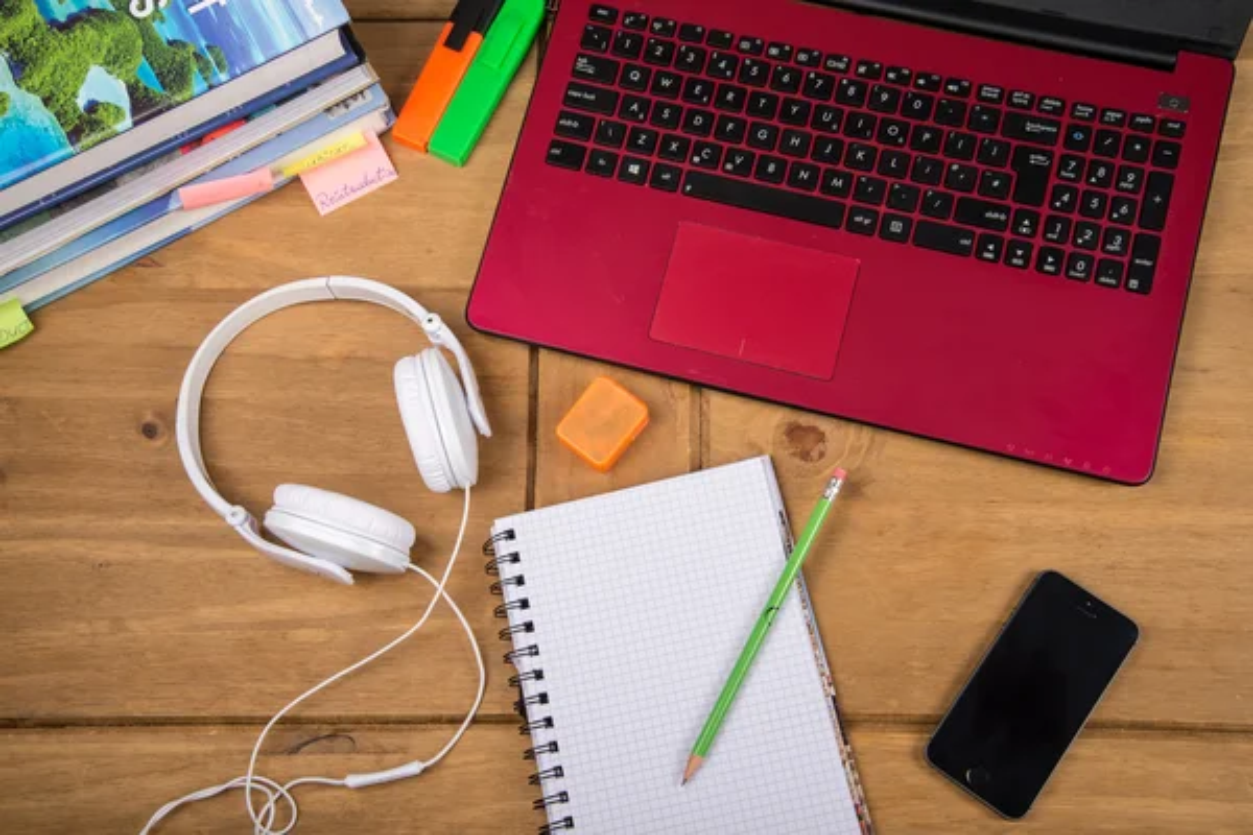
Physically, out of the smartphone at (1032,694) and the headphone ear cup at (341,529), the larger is the smartphone.
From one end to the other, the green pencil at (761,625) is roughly 0.18 metres.
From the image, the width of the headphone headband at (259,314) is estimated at 0.16 metres.
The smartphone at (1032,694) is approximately 0.06 metres in width.
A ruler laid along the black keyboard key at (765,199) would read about 0.09 metres.
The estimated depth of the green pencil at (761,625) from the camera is 0.91 metres.
